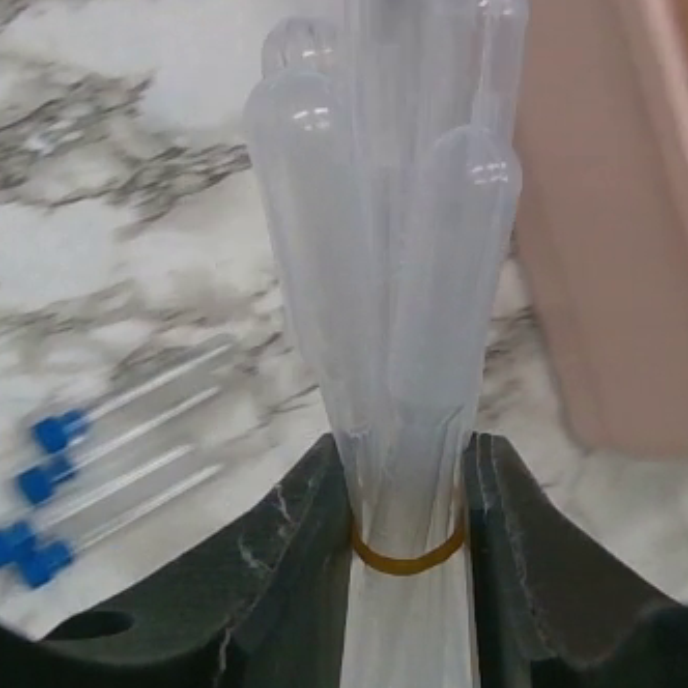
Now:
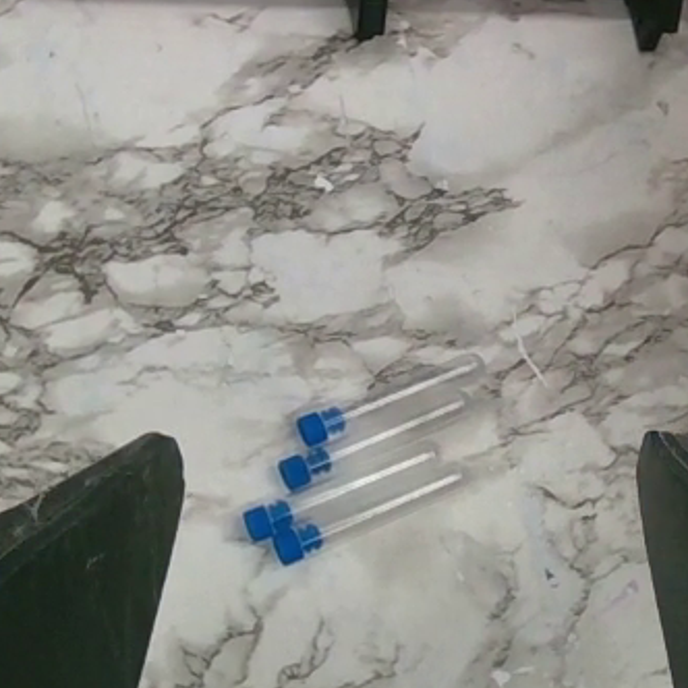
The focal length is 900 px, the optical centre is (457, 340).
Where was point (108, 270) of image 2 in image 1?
out of view
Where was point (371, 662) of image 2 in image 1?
hidden
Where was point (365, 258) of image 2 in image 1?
[97, 231]
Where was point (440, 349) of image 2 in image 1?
[189, 329]
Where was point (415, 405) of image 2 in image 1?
[167, 395]
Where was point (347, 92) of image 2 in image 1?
[58, 30]
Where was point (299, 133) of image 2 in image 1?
[2, 83]
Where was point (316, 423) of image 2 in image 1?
[54, 429]
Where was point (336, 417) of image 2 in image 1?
[78, 420]
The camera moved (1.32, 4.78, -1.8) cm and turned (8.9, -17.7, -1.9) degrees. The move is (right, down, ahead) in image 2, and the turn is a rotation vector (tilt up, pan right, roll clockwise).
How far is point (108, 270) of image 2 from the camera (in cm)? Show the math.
Same point in image 1: out of view, so can't triangulate
Estimated depth ≈ 36.0 cm
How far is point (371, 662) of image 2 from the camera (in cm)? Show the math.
Same point in image 1: hidden, so can't triangulate
Estimated depth ≈ 35.1 cm
